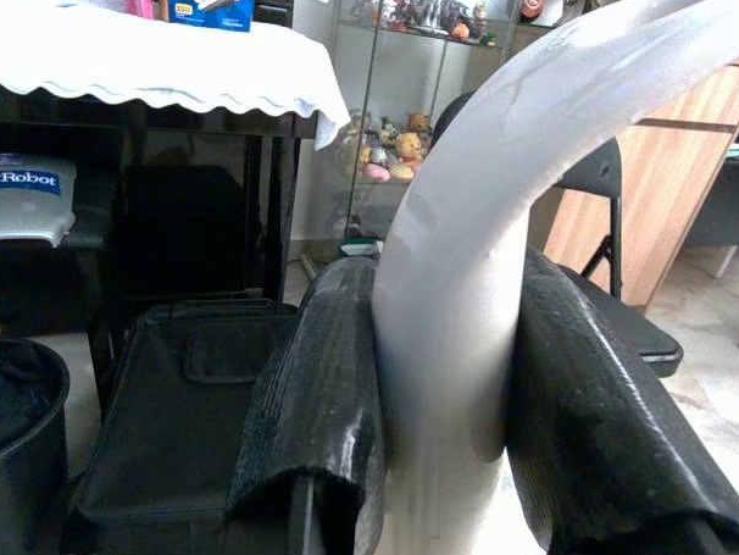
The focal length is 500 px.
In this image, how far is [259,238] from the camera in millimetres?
1176

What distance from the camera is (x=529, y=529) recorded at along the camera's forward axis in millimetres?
69

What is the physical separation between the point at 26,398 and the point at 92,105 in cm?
44.5

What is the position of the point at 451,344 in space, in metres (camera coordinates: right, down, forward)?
(0.011, 0.009, 0.063)

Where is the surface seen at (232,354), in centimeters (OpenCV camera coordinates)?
(-25.2, 14.0, 88.4)

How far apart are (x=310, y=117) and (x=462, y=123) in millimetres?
796

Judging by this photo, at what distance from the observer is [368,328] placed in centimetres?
6.7

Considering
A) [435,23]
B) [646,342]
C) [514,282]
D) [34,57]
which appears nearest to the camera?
[514,282]

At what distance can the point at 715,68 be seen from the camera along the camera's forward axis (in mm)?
63

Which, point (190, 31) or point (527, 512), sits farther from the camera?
point (190, 31)

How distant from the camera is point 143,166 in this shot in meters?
0.976

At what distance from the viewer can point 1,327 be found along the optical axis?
103.6cm

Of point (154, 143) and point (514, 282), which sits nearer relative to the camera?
point (514, 282)

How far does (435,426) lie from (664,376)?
87.7 cm

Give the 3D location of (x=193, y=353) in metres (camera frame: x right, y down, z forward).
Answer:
(-0.322, 0.137, 0.875)

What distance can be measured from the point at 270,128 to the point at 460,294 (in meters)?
0.799

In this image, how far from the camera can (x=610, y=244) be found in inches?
38.83

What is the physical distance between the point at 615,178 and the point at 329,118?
1.932 feet

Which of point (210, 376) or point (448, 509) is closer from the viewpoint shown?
point (448, 509)

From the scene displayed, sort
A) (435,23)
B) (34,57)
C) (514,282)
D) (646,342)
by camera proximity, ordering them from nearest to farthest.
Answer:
(514,282) → (34,57) → (646,342) → (435,23)

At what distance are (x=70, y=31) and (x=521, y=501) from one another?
2.656 ft

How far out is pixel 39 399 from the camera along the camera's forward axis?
0.713m

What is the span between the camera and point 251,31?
804mm
